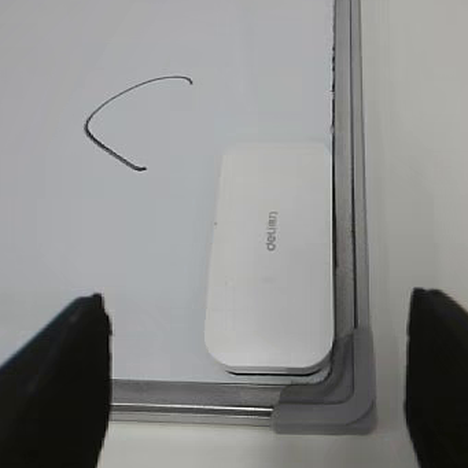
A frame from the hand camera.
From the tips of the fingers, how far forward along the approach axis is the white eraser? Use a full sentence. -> Along the tool axis, the white eraser sits beyond the tool tip by 211 mm.
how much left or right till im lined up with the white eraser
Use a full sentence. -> The side-to-side move that centers the gripper on the white eraser is 13 mm to the right.
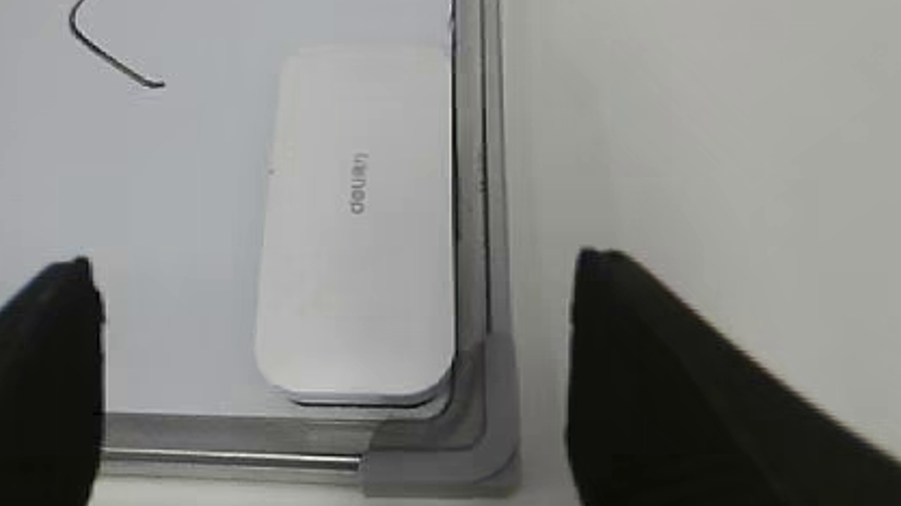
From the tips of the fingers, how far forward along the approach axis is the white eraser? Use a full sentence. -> Along the tool axis, the white eraser sits beyond the tool tip by 194 mm.
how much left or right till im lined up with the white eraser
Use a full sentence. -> The side-to-side move that centers the gripper on the white eraser is 12 mm to the right.
